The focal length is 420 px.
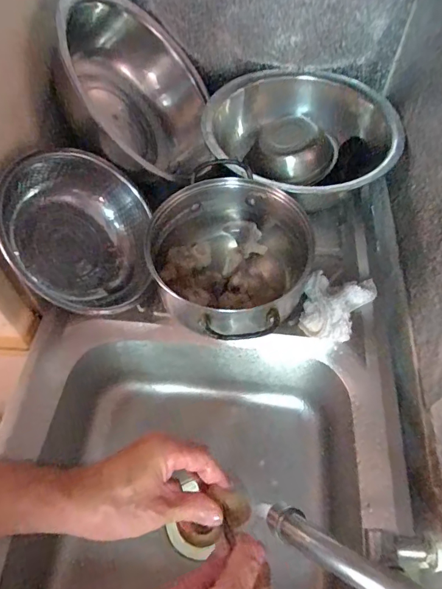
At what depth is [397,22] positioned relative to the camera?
74.7 centimetres

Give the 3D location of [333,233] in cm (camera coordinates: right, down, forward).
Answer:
(19.2, -10.3, 70.9)

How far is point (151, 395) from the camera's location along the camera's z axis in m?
0.716

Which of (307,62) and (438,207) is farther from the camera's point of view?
(307,62)

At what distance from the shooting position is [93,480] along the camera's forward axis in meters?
0.322

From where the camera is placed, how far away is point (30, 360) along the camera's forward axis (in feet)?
1.942

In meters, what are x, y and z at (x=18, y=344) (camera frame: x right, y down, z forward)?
(-0.319, 0.078, 0.659)

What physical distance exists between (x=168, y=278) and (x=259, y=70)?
1.602 ft

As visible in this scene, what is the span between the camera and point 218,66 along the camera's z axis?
0.824 metres

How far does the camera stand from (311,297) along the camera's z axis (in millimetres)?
605

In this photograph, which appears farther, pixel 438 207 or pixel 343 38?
pixel 343 38

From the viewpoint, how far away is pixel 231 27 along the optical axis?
76.7cm

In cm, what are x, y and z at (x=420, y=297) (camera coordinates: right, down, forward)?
(27.8, 0.5, 58.0)

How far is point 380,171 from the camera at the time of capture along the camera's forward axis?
649mm

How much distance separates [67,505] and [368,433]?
0.376m

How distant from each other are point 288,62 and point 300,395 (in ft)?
2.050

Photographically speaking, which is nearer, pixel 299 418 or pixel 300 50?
pixel 299 418

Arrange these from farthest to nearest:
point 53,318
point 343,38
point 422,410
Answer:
point 343,38
point 53,318
point 422,410

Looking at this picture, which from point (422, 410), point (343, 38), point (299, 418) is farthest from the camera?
point (343, 38)

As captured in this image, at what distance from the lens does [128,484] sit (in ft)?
1.051

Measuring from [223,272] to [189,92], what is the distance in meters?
0.358

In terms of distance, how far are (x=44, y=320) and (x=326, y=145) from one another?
0.548 metres

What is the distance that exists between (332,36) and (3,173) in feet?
2.037
